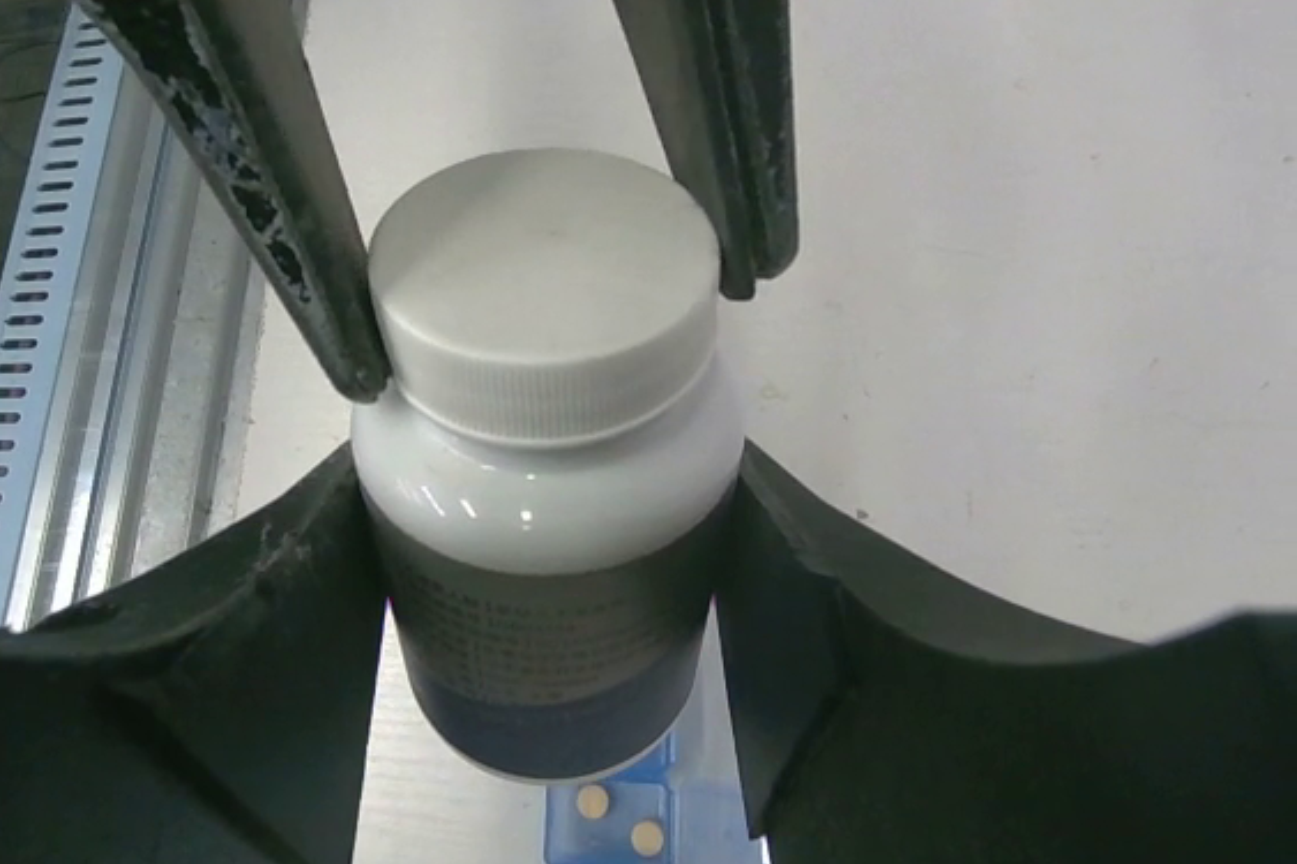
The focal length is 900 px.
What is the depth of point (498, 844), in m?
0.292
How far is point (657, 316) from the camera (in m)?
0.092
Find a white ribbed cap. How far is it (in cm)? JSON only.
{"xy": [542, 279], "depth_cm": 9.6}
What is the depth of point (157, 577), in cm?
8.7
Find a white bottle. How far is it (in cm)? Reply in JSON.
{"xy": [547, 455], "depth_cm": 9.6}
